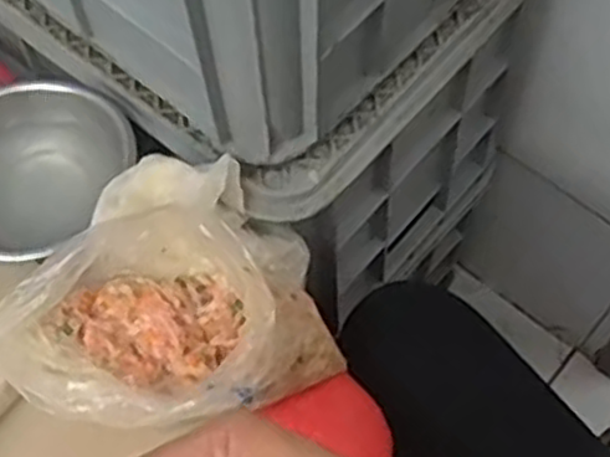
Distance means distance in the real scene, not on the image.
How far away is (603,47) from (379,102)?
0.29m

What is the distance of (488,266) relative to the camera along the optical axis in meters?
1.23

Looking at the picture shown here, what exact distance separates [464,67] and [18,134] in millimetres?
377

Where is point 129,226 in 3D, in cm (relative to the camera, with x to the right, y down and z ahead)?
(-11.8, -0.1, 57.9)

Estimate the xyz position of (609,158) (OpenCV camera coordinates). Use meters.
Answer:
(0.324, -0.075, 0.929)

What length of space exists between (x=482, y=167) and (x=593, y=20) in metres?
0.22

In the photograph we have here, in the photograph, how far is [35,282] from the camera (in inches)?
21.10

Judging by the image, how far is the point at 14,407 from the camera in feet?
1.91

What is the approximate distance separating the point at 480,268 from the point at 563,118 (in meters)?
0.38

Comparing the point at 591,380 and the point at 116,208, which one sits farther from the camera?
the point at 591,380

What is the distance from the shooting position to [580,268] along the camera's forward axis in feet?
3.58

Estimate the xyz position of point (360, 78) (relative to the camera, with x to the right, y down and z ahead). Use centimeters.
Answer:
(4.2, -11.1, 64.5)

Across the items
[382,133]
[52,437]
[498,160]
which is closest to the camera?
[52,437]

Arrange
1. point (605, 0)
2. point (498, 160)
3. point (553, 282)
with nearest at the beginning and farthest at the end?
point (605, 0) → point (498, 160) → point (553, 282)

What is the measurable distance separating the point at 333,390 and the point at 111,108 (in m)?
0.28

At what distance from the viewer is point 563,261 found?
110.7 cm

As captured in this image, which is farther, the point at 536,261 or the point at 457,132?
the point at 536,261

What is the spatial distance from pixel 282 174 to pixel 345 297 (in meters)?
0.31

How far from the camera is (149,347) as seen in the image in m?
0.59

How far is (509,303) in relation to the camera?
125.4 centimetres

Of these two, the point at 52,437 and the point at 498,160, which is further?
the point at 498,160

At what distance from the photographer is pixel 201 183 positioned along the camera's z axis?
0.61 metres

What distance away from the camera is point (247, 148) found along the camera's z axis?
63.5cm
